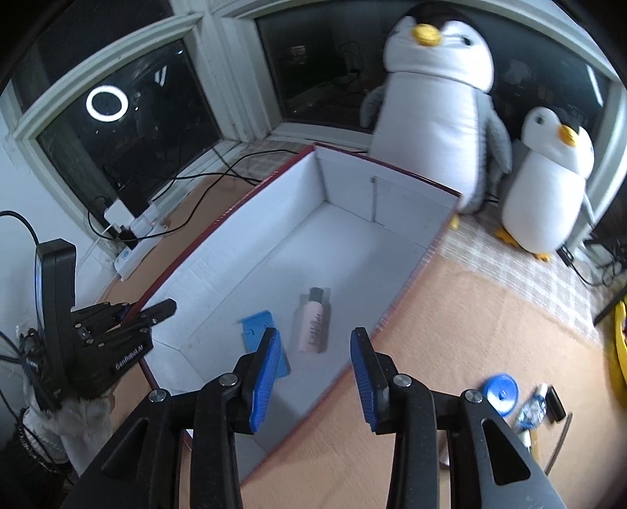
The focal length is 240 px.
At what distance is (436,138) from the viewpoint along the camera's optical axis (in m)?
0.22

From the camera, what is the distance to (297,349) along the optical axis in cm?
24.9

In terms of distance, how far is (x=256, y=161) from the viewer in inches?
18.57

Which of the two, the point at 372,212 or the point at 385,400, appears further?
the point at 372,212

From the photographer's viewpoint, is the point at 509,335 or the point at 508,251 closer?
the point at 509,335

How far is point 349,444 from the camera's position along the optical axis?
0.19m

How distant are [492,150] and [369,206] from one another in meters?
0.19

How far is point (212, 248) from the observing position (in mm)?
241

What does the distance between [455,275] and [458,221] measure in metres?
0.10

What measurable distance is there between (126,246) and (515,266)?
0.67 meters

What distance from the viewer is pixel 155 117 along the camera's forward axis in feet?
1.14

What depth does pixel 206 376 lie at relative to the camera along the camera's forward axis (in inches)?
9.66

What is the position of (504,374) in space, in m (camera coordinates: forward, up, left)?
(0.177, -0.108, -0.199)

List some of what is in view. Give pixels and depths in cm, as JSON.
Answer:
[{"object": "blue plastic stand", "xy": [257, 327], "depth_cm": 26.5}, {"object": "grey cap", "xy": [316, 295], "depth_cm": 27.0}]

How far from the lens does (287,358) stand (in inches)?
9.65

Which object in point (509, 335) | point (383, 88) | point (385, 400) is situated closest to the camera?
point (385, 400)

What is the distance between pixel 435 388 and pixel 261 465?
0.592ft

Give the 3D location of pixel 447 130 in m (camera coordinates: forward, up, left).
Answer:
(0.206, 0.157, -0.148)
